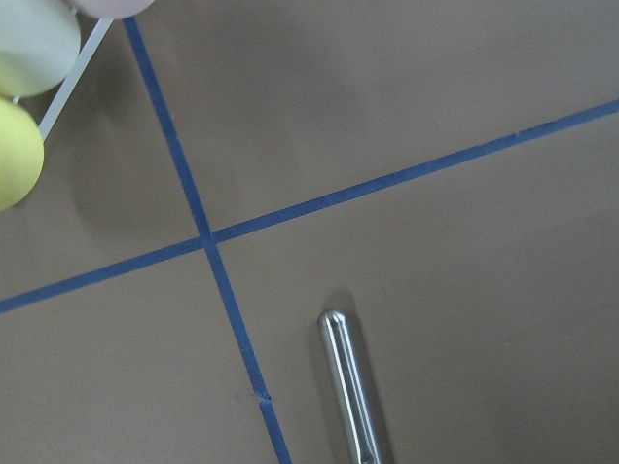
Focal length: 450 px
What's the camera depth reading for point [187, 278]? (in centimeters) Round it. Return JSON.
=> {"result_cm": 36}
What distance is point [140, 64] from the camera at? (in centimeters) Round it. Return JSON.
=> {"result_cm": 35}
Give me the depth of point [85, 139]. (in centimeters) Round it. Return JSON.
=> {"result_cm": 35}
